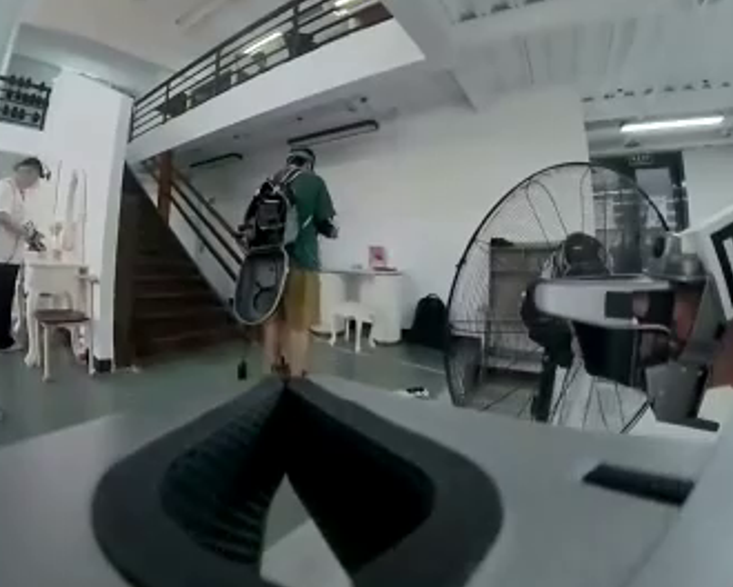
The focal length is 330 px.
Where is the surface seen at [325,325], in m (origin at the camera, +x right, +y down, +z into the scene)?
(-0.452, 0.370, 3.811)

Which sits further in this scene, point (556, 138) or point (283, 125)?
point (283, 125)

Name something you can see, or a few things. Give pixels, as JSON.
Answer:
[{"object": "backpack", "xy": [269, 212]}]

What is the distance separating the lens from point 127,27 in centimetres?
391.9

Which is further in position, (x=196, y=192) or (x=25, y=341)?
(x=196, y=192)

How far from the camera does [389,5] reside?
152.1 cm

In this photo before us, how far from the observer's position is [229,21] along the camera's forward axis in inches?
186.17

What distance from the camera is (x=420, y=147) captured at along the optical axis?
3.528m

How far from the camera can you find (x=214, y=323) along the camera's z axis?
3130mm

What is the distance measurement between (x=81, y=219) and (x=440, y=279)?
3.473 metres

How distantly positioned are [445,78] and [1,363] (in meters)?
4.476

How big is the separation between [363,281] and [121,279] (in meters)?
2.475

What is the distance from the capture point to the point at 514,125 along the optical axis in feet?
10.046

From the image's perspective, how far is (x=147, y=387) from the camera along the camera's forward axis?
188.3 cm

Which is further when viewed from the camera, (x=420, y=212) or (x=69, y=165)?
(x=420, y=212)

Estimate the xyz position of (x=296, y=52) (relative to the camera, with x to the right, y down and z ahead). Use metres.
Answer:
(-0.670, -2.645, 3.009)

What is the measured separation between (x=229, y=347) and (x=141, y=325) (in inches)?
33.70

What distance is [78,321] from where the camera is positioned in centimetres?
169.3
